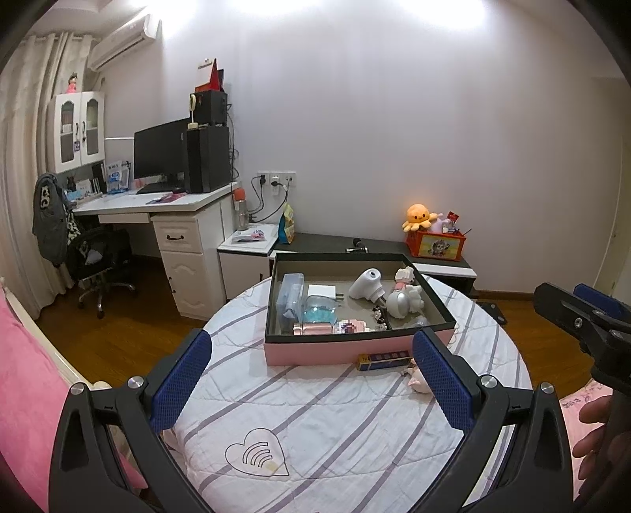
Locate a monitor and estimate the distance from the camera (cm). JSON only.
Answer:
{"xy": [165, 154], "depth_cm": 128.0}

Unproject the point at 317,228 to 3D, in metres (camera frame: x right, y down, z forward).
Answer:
(0.050, -0.199, 1.547)

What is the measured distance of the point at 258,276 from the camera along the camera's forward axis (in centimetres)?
132.3

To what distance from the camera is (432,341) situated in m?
0.091

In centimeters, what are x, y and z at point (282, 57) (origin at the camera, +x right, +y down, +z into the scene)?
(-16.4, -121.4, 107.8)

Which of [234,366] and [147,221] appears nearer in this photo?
[234,366]

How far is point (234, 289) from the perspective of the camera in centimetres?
139.7

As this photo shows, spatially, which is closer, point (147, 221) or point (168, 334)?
point (147, 221)

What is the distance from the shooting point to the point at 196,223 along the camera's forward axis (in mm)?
1054

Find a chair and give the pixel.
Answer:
(98, 252)

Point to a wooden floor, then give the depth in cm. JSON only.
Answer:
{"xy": [118, 336], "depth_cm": 112.2}

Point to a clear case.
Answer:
[290,294]

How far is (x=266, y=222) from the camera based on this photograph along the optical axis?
5.126 ft

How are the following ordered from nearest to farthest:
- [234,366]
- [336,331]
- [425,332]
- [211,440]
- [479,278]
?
[425,332] → [211,440] → [234,366] → [336,331] → [479,278]

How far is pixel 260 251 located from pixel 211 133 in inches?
27.88

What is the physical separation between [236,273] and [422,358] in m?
1.329

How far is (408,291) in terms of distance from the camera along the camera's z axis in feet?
1.314

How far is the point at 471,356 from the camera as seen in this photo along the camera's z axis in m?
0.308

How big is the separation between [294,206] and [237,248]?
46.4 centimetres

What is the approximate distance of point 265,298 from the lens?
447 mm

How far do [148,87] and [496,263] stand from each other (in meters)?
3.005
